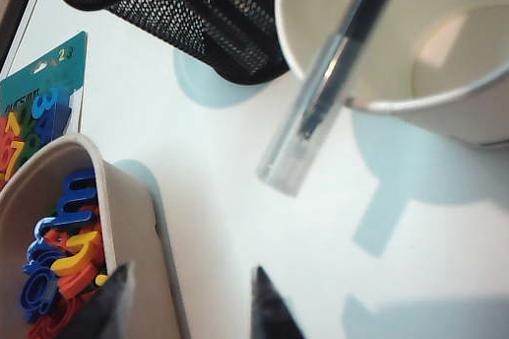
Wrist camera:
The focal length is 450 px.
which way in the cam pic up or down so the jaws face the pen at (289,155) It has to go up to point at the pen at (289,155).
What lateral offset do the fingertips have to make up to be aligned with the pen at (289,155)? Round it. Around 2 cm to the right.
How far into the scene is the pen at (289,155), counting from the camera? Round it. Close to 10 cm.
